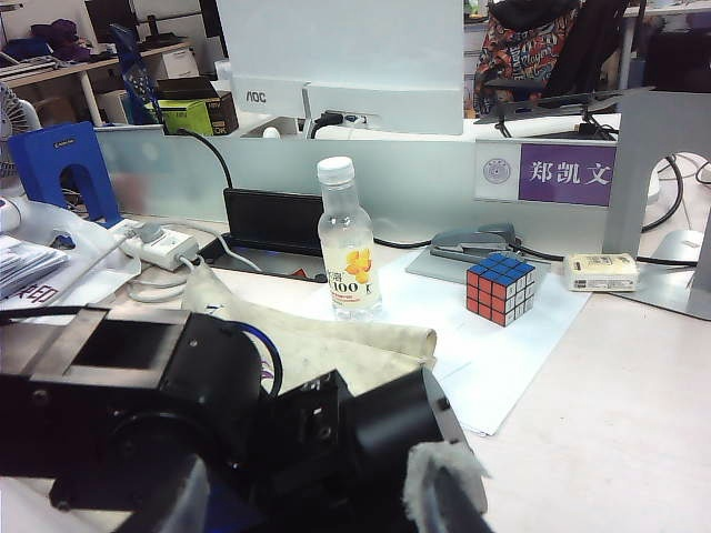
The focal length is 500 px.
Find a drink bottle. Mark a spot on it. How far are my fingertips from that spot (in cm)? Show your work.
Where the fingertips would meet: at (314, 461), depth: about 9.6 cm
Drink bottle: at (346, 239), depth: about 58.2 cm
Forward = object depth - fingertip depth = 58.2 - 9.6 = 48.6 cm
Right of the fingertips: about -0.9 cm
Down from the fingertips: about -6.7 cm
Distance = sqrt(forward^2 + right^2 + down^2) = sqrt(48.6^2 + (-0.9)^2 + (-6.7)^2) = 49.1 cm
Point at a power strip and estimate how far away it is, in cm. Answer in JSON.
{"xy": [168, 245], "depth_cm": 79.1}
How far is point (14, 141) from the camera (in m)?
0.85
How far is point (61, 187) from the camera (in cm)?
98.6
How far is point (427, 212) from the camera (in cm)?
77.9
